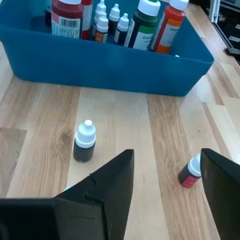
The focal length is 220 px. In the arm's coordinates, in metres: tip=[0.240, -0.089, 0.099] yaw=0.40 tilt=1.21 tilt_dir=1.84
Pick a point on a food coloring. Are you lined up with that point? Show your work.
Food coloring: pixel (85, 141)
Where the gripper would land if it went straight down: (120, 237)
Error right in the picture ≈ -0.047 m
Error up in the picture ≈ 0.061 m
Picture right, in the arm's axes = (cos(yaw), sin(yaw)) = (cos(0.40), sin(0.40)) = (0.921, 0.389)
Picture up, in the arm's axes = (-sin(yaw), cos(yaw)) = (-0.389, 0.921)
Move = error right × picture right + error up × picture up = -0.047 × (0.921, 0.389) + 0.061 × (-0.389, 0.921) = (-0.067, 0.038) m
Target = tip + move = (0.240, -0.089) + (-0.067, 0.038) = (0.173, -0.051) m
Distance to move = √((-0.067)² + 0.038²) = 0.077 m
Lined up (within 0.02 m)? 0.077 ≥ 0.02, so no
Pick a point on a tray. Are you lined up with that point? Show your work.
Tray: pixel (101, 56)
Where the gripper would land if it went straight down: (120, 237)
Error right in the picture ≈ -0.055 m
Error up in the picture ≈ 0.162 m
Picture right, in the arm's axes = (cos(yaw), sin(yaw)) = (cos(0.40), sin(0.40)) = (0.921, 0.389)
Picture up, in the arm's axes = (-sin(yaw), cos(yaw)) = (-0.389, 0.921)
Move = error right × picture right + error up × picture up = -0.055 × (0.921, 0.389) + 0.162 × (-0.389, 0.921) = (-0.114, 0.128) m
Target = tip + move = (0.240, -0.089) + (-0.114, 0.128) = (0.126, 0.039) m
Distance to move = √((-0.114)² + 0.128²) = 0.171 m
Lined up (within 0.02 m)? 0.171 ≥ 0.02, so no
